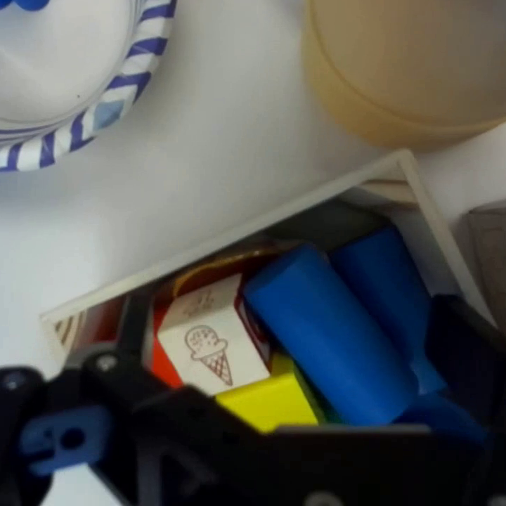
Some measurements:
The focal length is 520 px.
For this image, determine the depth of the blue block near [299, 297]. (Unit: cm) The blue block near [299, 297] sits about 16.3cm away.
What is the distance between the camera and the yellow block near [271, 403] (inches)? Depth: 6.6in.
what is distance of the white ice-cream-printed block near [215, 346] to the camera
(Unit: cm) It's roughly 16.6cm from the lens.
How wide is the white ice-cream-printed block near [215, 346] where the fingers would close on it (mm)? Around 30mm, I'd say.
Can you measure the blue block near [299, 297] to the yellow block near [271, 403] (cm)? 3.6cm or so.
